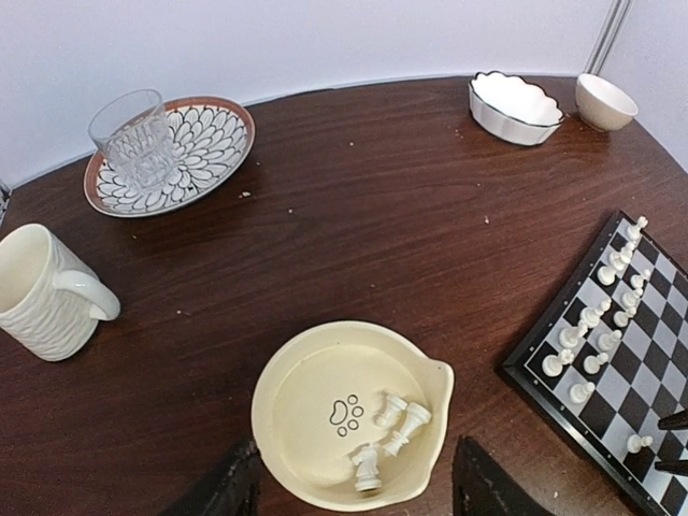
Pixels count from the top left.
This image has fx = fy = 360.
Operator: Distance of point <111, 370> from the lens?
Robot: approximately 0.253 m
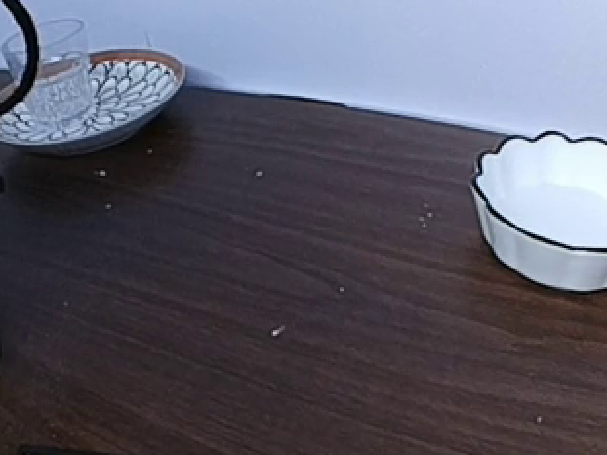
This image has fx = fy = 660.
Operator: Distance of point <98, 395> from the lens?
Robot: approximately 0.353 m
